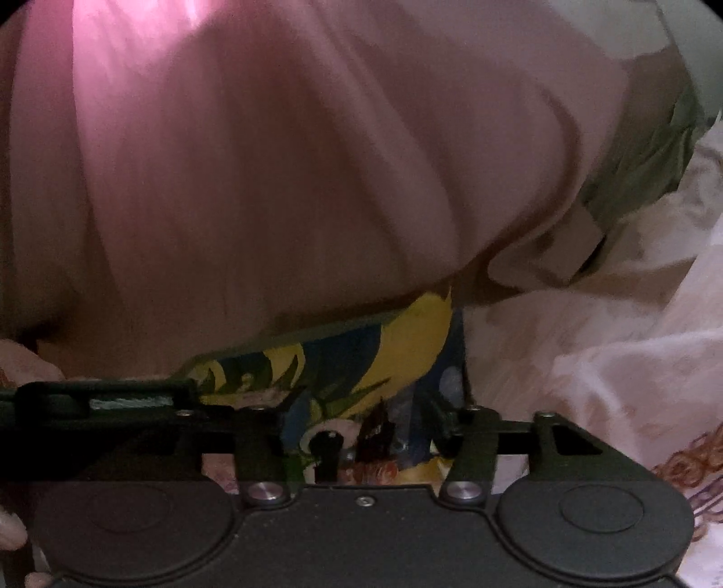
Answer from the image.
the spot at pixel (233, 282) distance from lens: 20.7 in
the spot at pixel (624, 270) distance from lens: 9.9 in
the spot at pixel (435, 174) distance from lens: 12.7 in
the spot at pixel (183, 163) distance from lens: 17.7 in
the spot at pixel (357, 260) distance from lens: 15.8 in
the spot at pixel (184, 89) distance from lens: 15.9 in
